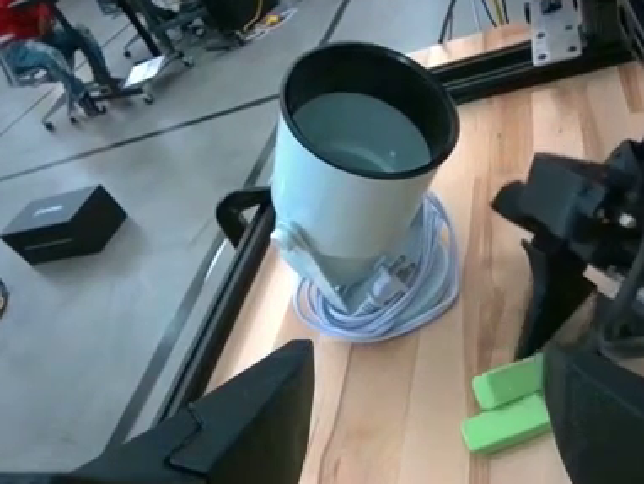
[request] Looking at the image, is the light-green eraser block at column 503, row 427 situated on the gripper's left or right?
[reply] right
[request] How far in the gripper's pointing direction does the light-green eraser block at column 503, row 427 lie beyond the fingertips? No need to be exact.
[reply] approx. 18 cm
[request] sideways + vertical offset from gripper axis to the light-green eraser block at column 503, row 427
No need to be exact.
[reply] right 6 cm and down 14 cm
